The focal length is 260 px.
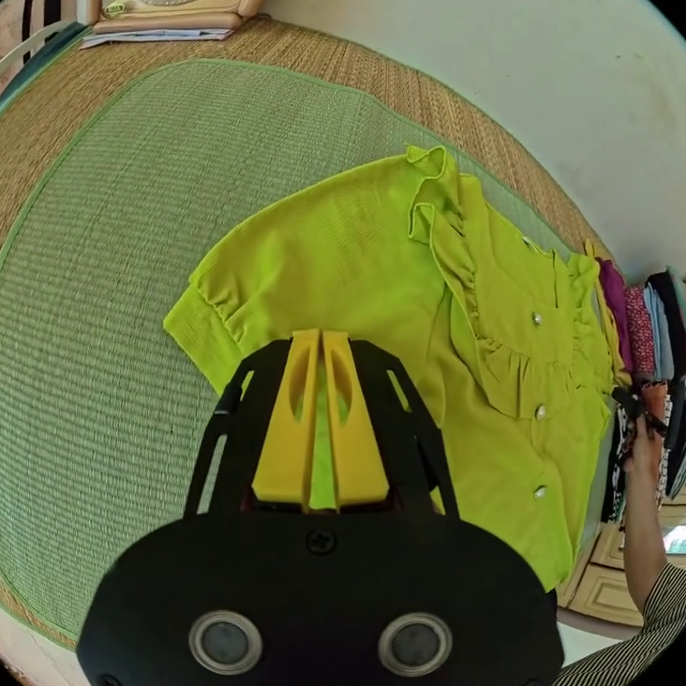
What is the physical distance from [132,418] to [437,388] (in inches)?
9.93

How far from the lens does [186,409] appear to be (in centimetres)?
17.0

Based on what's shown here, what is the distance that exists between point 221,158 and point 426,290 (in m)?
0.24

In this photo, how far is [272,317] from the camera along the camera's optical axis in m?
0.18

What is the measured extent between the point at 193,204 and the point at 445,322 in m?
0.26

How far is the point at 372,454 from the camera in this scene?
0.234 feet

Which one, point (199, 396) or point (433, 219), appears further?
point (433, 219)

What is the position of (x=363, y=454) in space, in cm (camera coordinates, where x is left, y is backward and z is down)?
(-0.6, -7.1, 3.1)

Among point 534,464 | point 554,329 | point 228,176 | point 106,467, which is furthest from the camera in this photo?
point 554,329

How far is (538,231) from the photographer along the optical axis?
408 mm

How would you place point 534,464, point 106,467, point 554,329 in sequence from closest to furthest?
point 106,467
point 534,464
point 554,329

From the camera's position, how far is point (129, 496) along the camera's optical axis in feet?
0.46

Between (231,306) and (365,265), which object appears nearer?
(231,306)

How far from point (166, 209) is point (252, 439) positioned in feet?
0.73

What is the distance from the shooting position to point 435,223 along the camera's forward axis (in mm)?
246

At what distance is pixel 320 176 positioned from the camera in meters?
0.24

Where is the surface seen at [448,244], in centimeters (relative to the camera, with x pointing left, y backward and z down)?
(-11.2, -25.5, -10.3)

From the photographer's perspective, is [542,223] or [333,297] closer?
[333,297]

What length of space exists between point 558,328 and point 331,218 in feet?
1.35

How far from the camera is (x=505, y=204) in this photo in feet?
1.22

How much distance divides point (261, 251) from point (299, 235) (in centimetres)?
3.7

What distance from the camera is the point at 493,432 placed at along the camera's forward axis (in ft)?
0.83

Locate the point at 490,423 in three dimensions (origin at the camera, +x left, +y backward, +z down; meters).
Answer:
(-0.160, -0.254, 0.085)
